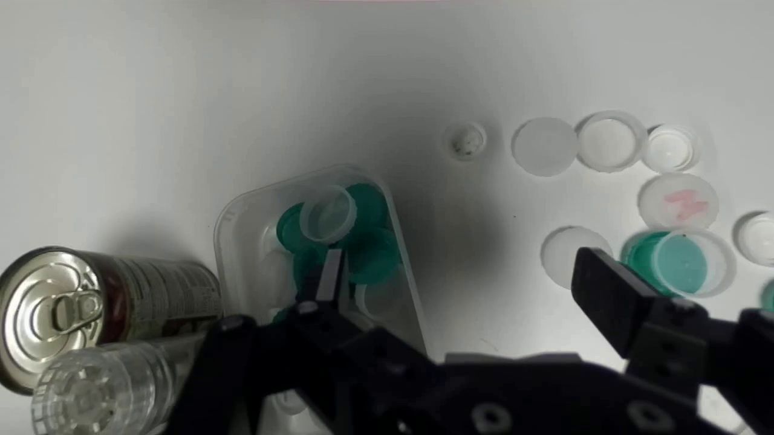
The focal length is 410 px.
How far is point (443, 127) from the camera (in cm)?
30.1
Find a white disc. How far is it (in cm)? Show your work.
Pixel: (562, 251)
Endpoints: (545, 272), (595, 232)
Size in pixels = sqrt((595 - 545)^2 + (272 - 232)^2) = 64 px
Physical size ≈ 4.1 cm
Depth = focal length * physical size / size in pixels = 410 * 4.1 / 64 = 26.3 cm
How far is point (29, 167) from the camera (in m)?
0.368
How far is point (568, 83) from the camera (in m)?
0.289
